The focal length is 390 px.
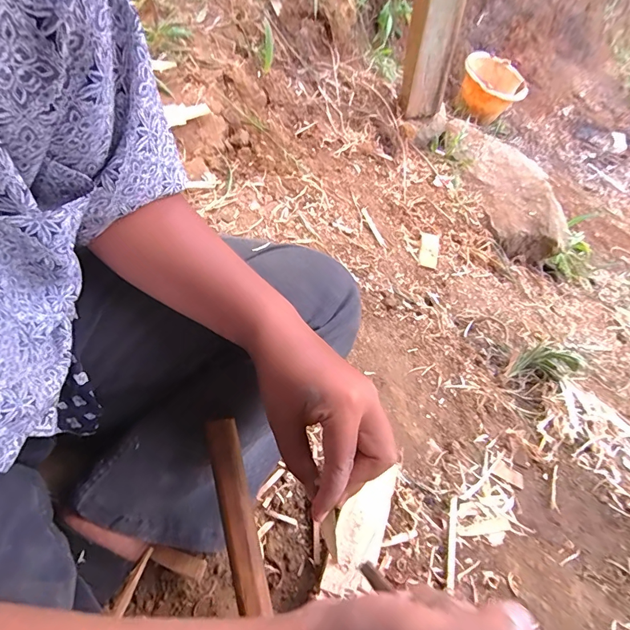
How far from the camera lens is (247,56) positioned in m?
0.87

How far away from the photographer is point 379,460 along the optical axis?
274 mm

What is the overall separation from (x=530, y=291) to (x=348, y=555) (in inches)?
27.15

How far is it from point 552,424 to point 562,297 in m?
0.43

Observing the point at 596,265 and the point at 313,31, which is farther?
the point at 596,265

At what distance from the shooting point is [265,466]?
434 millimetres

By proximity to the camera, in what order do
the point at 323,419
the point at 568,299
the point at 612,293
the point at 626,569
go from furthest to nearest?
the point at 612,293 > the point at 568,299 > the point at 626,569 > the point at 323,419

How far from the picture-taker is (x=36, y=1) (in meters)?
0.18

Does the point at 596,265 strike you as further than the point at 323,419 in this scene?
Yes

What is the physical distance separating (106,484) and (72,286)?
17.8cm

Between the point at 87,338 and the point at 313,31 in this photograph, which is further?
the point at 313,31

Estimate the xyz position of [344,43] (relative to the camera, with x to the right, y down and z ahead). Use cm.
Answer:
(8.7, -79.0, 113.5)

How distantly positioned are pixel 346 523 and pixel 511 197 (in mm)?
819

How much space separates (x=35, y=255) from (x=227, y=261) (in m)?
0.14

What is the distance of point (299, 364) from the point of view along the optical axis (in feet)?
0.94

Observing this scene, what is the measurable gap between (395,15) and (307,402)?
1.81 metres

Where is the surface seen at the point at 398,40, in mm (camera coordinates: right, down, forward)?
(330, -1092, 1549)

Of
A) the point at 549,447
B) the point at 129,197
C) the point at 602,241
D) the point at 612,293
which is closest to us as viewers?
the point at 129,197

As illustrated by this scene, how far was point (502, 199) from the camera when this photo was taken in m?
0.90

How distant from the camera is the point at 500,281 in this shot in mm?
825

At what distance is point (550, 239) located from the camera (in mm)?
853

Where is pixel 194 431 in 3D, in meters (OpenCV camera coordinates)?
(-0.112, 0.108, 0.362)

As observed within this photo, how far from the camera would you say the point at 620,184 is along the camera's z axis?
1.97m
